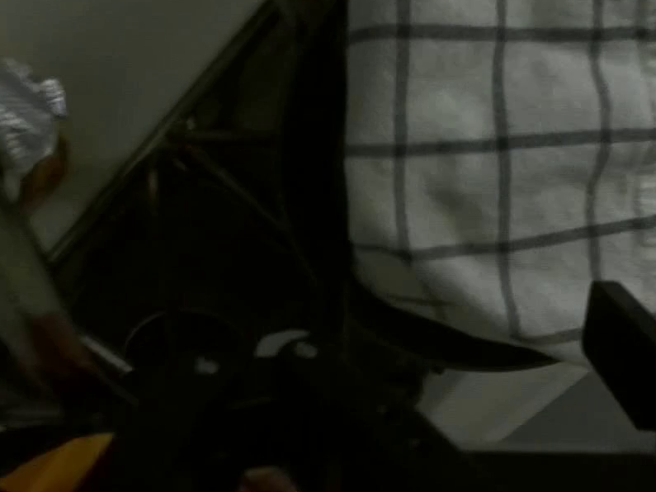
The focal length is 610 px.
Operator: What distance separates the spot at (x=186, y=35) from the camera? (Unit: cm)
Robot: 31.5
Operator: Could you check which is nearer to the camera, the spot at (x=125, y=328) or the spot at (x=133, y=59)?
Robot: spot at (x=133, y=59)
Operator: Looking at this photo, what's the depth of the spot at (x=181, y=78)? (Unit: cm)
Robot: 32.4
